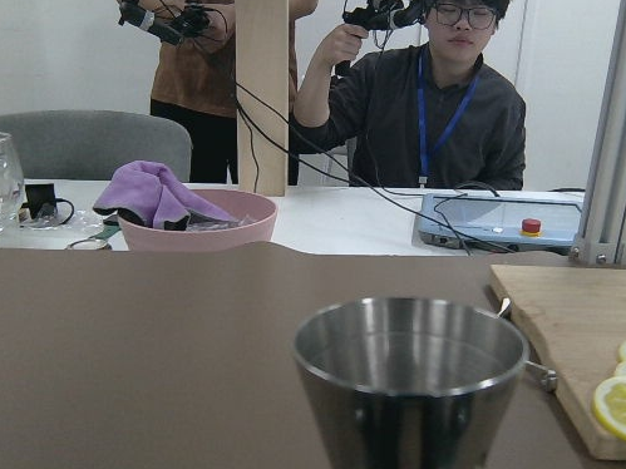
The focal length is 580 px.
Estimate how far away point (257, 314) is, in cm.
45.8
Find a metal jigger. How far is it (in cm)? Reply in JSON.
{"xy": [409, 379], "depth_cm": 13.7}
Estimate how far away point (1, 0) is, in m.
2.182
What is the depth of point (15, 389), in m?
0.351
